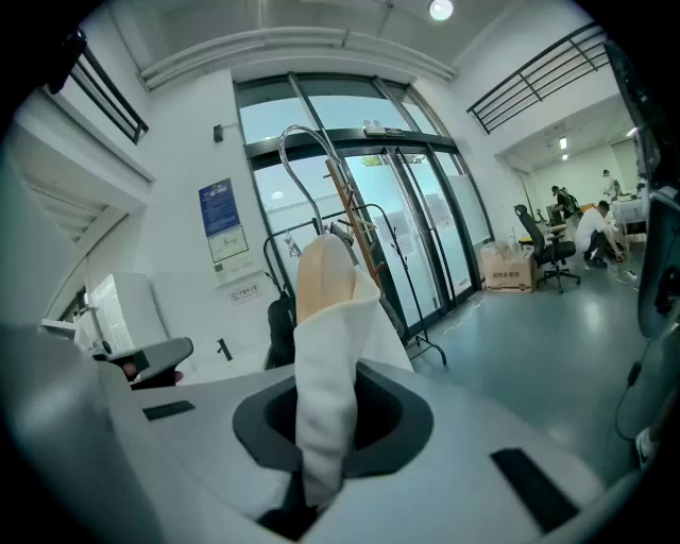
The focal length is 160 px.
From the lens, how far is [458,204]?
204.0cm

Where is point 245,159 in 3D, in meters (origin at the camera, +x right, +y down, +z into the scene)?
(-0.969, -1.197, 1.301)

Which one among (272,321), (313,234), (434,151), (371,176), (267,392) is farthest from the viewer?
(434,151)

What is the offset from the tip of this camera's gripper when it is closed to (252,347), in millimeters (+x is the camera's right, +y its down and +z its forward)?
(-663, 499, 971)

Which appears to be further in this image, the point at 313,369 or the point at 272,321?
the point at 272,321

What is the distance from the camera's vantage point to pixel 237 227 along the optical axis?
3.508 ft

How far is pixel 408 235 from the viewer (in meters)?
1.82

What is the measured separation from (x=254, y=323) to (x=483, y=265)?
297.2cm

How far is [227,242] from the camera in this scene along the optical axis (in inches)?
41.16

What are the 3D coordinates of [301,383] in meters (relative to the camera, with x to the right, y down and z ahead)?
(-0.021, 0.057, 0.075)

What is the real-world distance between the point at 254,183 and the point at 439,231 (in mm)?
2309

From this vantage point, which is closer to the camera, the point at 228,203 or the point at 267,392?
the point at 267,392

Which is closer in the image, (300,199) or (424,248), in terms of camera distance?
(300,199)

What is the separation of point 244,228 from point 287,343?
88.6 cm

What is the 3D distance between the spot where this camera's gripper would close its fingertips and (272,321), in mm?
1024

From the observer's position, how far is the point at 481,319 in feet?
4.82

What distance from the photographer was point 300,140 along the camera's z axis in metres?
1.45

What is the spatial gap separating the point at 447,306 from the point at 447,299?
101 millimetres

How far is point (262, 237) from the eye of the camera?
3.688 feet

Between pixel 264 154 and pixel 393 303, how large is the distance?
2.14 m

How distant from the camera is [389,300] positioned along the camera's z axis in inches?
66.10

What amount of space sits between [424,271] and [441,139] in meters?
2.52

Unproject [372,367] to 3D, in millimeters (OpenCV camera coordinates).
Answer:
(19, 54, 87)

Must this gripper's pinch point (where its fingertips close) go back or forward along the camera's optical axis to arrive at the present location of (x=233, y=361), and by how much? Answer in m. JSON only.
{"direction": "forward", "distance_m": 0.850}

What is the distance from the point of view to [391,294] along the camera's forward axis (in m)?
1.69

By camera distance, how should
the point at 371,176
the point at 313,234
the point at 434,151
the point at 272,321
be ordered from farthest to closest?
the point at 434,151
the point at 371,176
the point at 313,234
the point at 272,321

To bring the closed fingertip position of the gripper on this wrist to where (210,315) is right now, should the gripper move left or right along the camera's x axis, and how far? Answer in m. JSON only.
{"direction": "left", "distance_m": 0.959}
